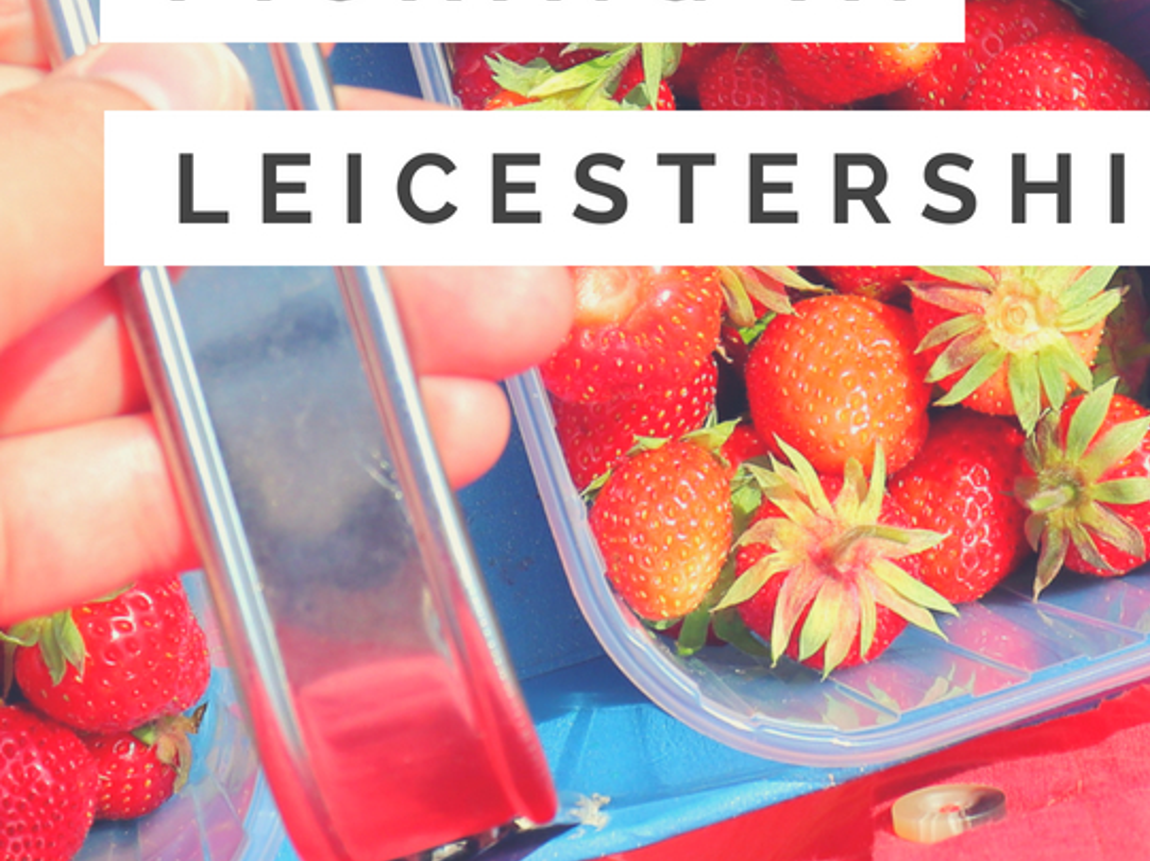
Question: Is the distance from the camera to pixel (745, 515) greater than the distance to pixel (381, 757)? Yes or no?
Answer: yes

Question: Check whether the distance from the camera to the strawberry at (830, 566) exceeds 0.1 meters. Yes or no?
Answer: yes

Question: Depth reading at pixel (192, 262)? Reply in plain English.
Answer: 0.202 meters.

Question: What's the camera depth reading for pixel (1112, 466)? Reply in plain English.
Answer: Around 0.275 meters.

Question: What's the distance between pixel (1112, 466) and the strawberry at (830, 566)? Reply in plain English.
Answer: Estimated: 0.039 meters.

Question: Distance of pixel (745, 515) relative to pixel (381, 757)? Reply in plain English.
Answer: About 0.083 meters, straight-line.

